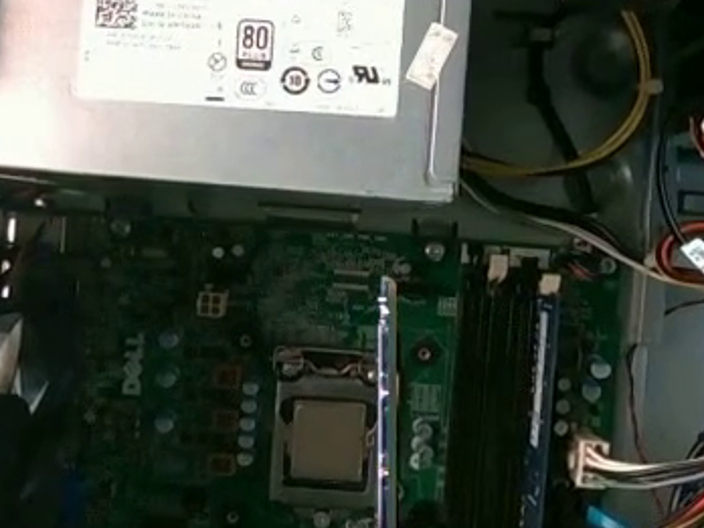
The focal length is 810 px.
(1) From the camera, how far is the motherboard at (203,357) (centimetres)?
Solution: approx. 33.5 centimetres
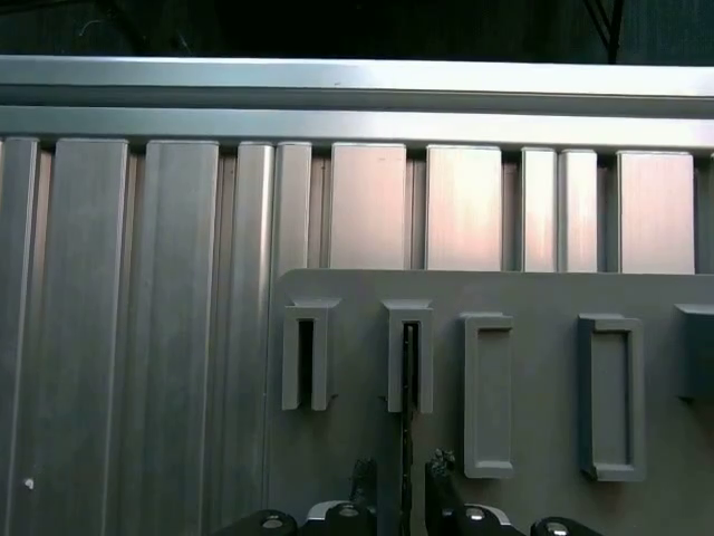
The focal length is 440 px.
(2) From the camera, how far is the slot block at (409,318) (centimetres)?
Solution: approx. 15.7 centimetres
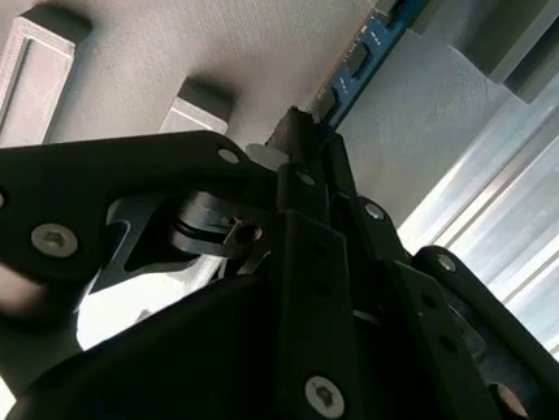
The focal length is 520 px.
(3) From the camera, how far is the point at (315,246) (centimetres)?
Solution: approx. 9.6 centimetres
